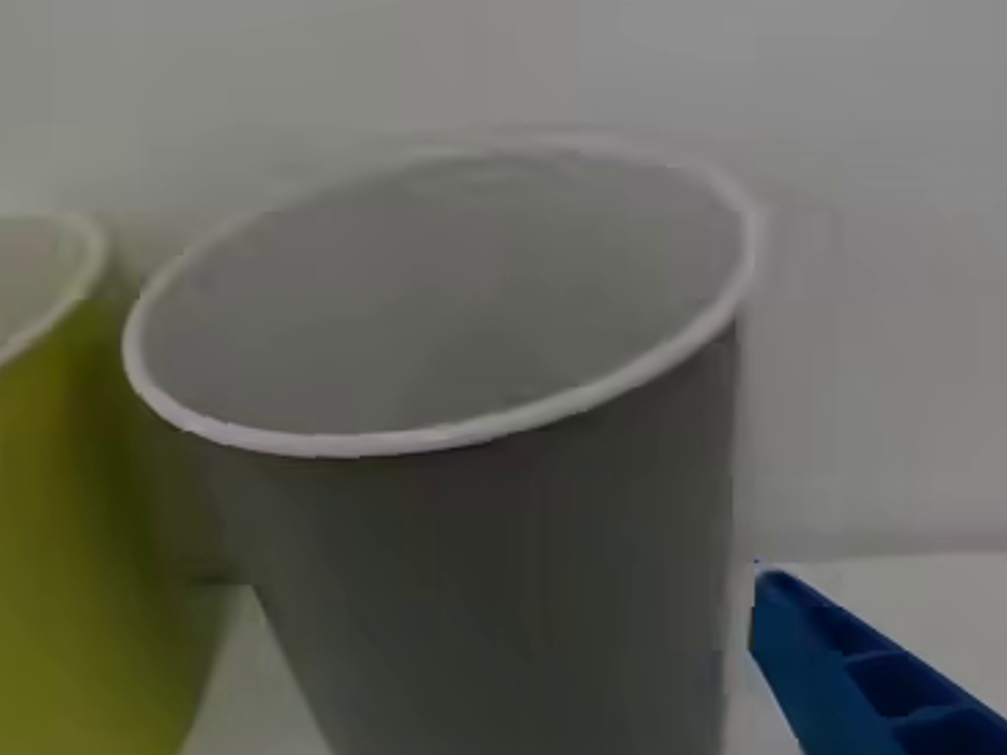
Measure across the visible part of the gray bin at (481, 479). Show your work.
True size ≈ 16.8 cm
Opposite edges: (214, 497), (729, 536)
Size in the image = √((729 - 214)² + (536 - 497)²) = 516 px
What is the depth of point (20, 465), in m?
0.382
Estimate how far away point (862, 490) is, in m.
0.498
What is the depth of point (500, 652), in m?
0.320
